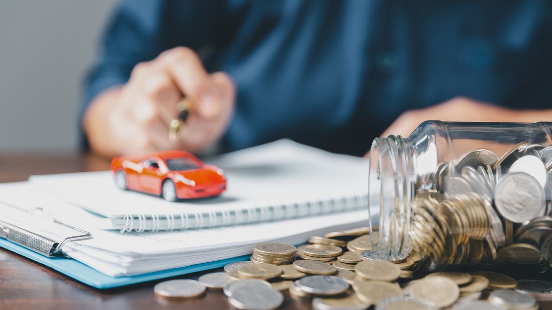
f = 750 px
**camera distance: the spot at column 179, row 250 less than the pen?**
yes

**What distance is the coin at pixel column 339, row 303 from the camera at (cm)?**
27.3

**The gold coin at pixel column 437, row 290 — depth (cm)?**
27.7

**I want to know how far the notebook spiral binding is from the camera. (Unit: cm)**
35.4

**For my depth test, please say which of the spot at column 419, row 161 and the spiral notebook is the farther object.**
spiral notebook

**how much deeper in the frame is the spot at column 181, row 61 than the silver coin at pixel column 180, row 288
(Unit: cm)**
23.1

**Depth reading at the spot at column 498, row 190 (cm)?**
29.0

